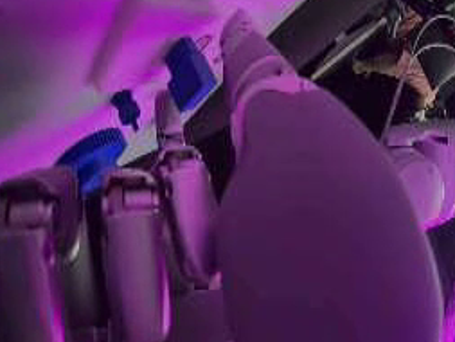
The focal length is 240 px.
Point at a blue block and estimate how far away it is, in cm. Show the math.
Pixel: (191, 81)
Opposite edges: (170, 49), (202, 100)
Apparent size = sqrt((202 - 170)**2 + (100 - 49)**2) = 60 px
Actual size ~ 2.9 cm
Distance = focal length * actual size / apparent size = 240 * 2.9 / 60 = 11.6 cm
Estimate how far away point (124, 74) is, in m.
0.11
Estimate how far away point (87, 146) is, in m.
0.15
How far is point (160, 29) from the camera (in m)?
0.10
